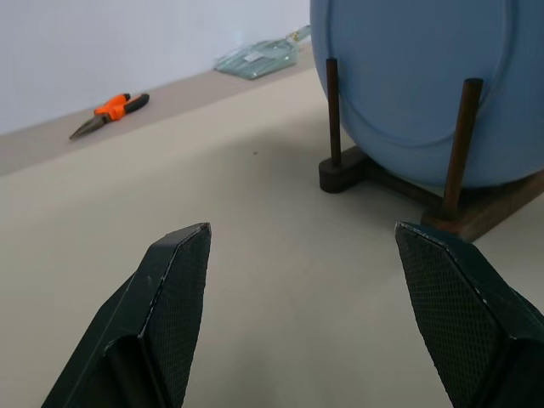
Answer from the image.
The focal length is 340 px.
lens-to-spot at (495, 114) distance: 152 millimeters
the spot at (373, 196) depth (from camera): 247 millimeters
distant one of the spot at (139, 81), the spot at (505, 285): The spot at (139, 81)
closer: the spot at (289, 308) or the spot at (303, 388): The spot at (303, 388)
the spot at (172, 386) z distance from camera: 66 millimeters
distance the spot at (289, 308) to the spot at (303, 388): 46 millimeters
